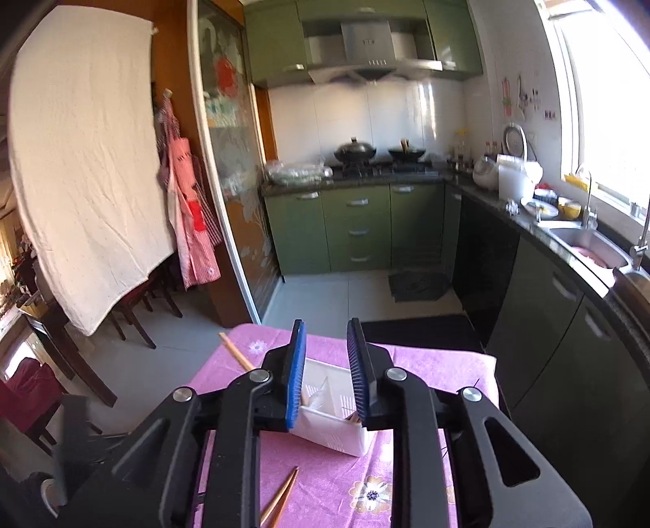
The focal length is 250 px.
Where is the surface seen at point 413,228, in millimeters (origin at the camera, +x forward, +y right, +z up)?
(1712, 657, 283)

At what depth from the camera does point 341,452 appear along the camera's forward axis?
0.30 m

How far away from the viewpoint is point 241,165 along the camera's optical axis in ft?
4.61

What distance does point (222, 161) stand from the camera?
1179 mm

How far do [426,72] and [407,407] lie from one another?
207.4 cm

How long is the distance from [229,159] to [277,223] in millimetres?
637

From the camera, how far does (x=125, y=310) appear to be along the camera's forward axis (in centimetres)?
133.3

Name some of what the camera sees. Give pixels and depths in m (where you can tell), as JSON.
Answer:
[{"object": "holder", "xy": [338, 430], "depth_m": 0.238}, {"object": "loose chopsticks", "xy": [280, 498]}, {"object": "hanging white cloth", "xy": [85, 163]}, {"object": "sink", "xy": [585, 245]}]

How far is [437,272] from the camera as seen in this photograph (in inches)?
72.58

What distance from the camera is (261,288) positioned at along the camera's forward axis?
1.64m

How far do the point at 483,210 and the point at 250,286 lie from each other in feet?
4.50

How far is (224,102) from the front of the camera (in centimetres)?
114.1

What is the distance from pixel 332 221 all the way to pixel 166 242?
3.599ft

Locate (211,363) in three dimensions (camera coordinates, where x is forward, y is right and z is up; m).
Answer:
(0.492, -0.248, -0.213)

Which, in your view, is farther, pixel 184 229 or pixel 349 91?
pixel 349 91

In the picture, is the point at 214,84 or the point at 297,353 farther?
the point at 214,84

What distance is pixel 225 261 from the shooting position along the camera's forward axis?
4.222ft

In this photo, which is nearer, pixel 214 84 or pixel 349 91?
pixel 214 84
